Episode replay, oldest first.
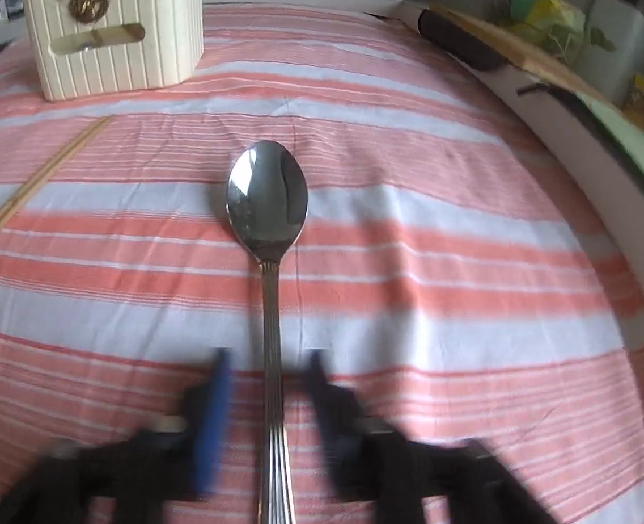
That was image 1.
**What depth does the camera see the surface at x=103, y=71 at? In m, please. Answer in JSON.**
{"value_m": 0.228}

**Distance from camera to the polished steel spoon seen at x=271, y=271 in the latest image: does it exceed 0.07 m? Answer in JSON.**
{"value": true}

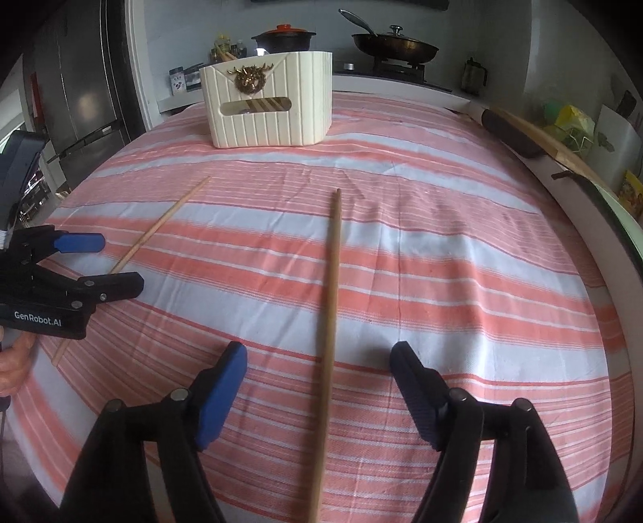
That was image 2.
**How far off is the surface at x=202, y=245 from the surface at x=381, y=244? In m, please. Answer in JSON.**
{"value_m": 0.130}

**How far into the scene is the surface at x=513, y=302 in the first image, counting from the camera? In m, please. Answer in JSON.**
{"value_m": 0.165}

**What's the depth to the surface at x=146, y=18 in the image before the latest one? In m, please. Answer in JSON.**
{"value_m": 0.203}

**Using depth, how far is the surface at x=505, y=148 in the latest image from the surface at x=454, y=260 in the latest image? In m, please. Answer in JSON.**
{"value_m": 0.421}

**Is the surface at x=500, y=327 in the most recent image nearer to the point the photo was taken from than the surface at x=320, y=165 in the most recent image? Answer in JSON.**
{"value": true}

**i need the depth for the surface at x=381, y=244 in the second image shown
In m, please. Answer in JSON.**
{"value_m": 0.165}

